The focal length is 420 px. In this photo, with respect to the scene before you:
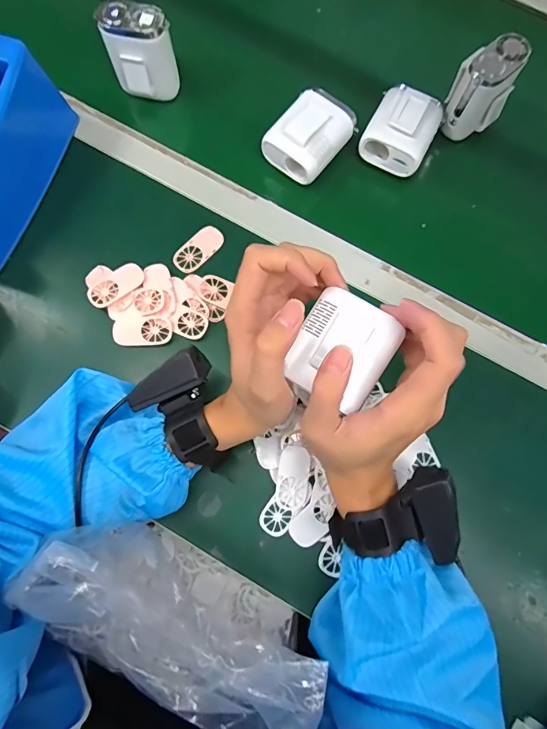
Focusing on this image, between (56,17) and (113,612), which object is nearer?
(113,612)

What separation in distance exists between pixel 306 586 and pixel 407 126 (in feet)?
1.50

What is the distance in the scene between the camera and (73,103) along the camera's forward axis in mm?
474

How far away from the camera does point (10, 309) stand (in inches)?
17.21

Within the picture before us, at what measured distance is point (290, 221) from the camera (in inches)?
18.21

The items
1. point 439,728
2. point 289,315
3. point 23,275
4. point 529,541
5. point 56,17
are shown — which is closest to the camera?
point 289,315

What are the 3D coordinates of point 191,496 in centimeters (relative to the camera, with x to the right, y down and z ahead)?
(-7.7, 12.4, 39.8)

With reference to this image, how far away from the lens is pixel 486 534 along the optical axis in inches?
15.90

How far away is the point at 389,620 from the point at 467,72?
51.0cm

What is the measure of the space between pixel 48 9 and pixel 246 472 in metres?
1.89

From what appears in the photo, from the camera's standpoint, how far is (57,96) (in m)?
0.44

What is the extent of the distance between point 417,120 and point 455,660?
481mm

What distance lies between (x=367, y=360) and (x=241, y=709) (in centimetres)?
24.1

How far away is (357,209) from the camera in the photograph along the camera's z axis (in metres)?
0.52

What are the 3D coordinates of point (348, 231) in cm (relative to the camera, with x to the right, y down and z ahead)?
(9.7, -17.2, 54.6)

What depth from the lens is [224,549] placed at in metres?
0.39

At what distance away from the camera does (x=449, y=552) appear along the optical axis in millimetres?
322

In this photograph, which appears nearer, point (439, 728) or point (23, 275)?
point (439, 728)

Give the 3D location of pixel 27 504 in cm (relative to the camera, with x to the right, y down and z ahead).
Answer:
(-18.8, 10.7, 32.4)

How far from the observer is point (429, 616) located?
294mm

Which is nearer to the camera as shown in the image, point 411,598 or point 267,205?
point 411,598

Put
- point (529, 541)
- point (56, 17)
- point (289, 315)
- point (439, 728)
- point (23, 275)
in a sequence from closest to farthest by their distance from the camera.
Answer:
point (289, 315) < point (439, 728) < point (529, 541) < point (23, 275) < point (56, 17)

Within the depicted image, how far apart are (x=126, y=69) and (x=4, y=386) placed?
35.3cm
